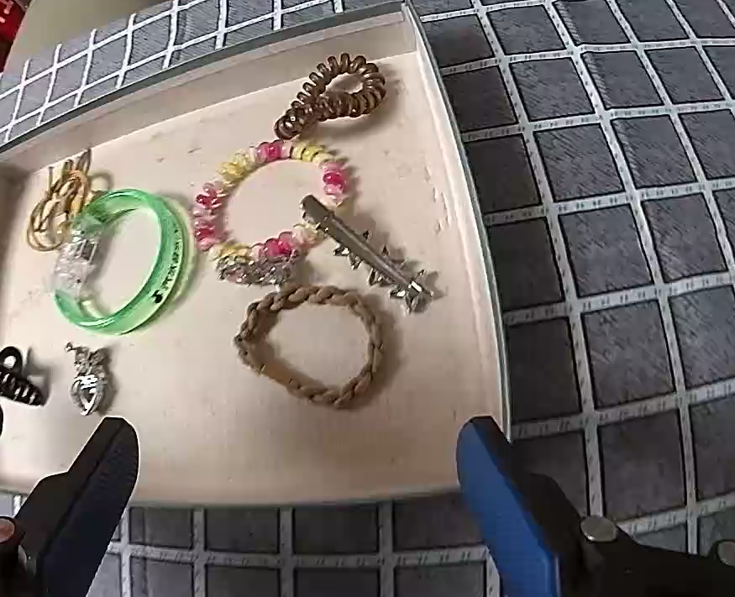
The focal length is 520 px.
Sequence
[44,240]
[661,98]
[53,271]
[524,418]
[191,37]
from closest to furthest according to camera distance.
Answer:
[524,418]
[661,98]
[53,271]
[44,240]
[191,37]

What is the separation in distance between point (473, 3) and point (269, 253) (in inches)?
7.22

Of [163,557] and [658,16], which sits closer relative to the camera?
[163,557]

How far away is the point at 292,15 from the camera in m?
0.282

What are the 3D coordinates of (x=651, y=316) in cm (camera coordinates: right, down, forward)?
(11.3, 0.7, 18.2)

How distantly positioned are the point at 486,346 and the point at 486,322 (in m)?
0.015

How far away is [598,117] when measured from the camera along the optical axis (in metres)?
0.215

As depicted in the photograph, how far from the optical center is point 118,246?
0.803 feet

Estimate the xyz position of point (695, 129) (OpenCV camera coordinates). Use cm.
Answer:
(16.0, -7.8, 20.2)

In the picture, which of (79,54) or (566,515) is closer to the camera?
(566,515)

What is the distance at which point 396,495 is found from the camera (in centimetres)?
15.0

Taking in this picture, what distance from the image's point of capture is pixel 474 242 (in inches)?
7.41

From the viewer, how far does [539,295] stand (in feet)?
0.642

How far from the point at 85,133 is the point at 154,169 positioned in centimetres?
6.2

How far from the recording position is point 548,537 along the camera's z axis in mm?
77

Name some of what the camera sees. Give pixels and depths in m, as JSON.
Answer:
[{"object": "silver spiked hair clip", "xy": [367, 249], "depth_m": 0.205}]

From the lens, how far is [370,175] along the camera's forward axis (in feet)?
0.744

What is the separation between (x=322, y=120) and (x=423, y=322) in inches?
3.94
